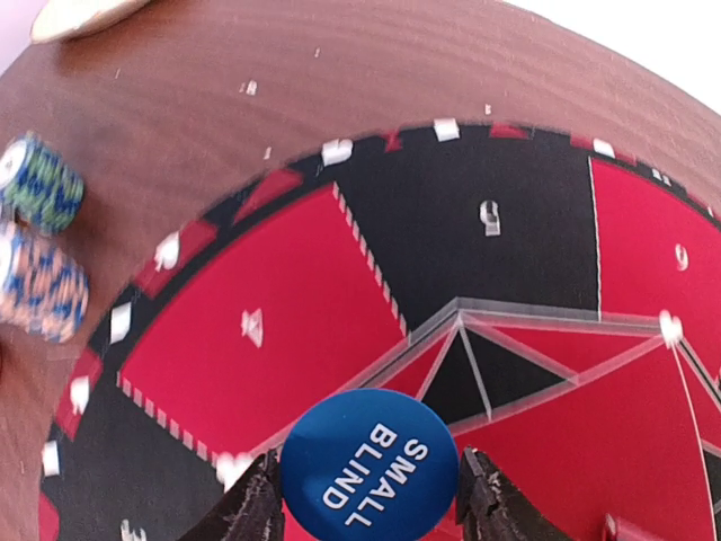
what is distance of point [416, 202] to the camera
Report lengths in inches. ~6.7 in
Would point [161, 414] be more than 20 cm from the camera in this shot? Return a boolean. False
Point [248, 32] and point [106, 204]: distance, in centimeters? ~15.4 cm
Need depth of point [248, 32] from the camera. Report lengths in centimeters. ~22.8 cm
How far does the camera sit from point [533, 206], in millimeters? ~170 mm
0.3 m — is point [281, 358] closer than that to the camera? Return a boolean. True
